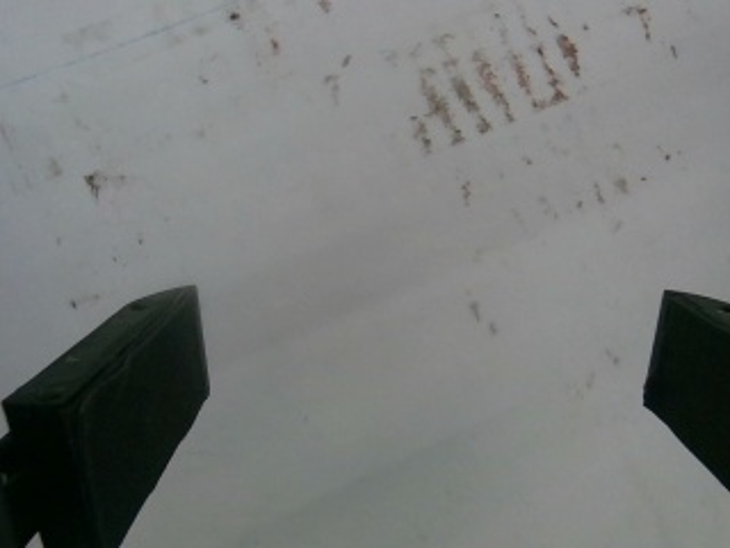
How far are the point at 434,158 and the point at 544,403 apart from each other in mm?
104

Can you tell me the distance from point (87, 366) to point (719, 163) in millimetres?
231

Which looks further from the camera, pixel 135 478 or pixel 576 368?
pixel 576 368

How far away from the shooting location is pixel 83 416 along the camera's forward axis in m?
0.06

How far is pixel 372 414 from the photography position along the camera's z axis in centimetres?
18.6

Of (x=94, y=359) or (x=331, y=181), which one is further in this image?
(x=331, y=181)

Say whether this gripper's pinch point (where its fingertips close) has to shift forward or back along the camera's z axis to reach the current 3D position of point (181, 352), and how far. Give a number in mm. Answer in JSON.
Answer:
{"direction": "back", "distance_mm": 23}

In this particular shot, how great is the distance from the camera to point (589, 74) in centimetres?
19.0

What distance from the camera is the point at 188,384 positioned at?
93mm

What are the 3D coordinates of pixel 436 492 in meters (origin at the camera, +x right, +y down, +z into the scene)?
(0.028, 0.084, 0.190)

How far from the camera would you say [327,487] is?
0.19 m

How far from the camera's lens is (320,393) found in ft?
0.60

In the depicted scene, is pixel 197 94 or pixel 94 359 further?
pixel 197 94

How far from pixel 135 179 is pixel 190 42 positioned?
52mm

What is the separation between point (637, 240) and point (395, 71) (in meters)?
0.12

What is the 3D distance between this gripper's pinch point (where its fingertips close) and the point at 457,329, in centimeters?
8.0

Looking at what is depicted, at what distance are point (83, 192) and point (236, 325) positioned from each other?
7.0cm

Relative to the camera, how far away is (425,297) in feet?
0.61

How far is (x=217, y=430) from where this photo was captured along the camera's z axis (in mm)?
181

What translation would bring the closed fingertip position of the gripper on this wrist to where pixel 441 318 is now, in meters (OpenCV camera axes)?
(0.017, 0.009, 0.074)

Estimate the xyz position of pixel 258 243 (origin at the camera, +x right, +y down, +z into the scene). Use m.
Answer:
(-0.038, -0.011, 0.180)

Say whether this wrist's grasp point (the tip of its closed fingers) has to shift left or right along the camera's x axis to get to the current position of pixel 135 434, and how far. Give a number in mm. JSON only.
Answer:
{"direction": "left", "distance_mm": 46}

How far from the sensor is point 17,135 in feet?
0.56

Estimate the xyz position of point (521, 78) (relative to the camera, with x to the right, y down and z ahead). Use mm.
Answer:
(60, -75, 187)

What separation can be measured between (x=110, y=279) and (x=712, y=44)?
249mm
